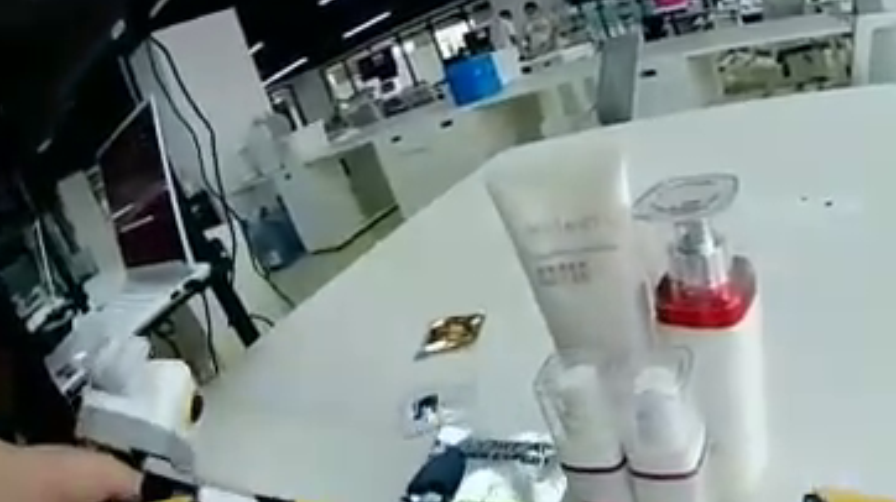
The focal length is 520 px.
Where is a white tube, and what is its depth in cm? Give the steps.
Position in the image: (560, 196)
Edge pixels: (522, 264), (634, 243)
Size in pixels = sqrt((634 - 522)^2 + (264 - 243)^2) = 114 px
True size: about 4.9 cm
Depth = focal length * true size / size in pixels = 520 * 4.9 / 114 = 22.4 cm
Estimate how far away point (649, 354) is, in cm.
17.9
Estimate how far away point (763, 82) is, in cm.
367.6
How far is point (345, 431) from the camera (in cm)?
41.8
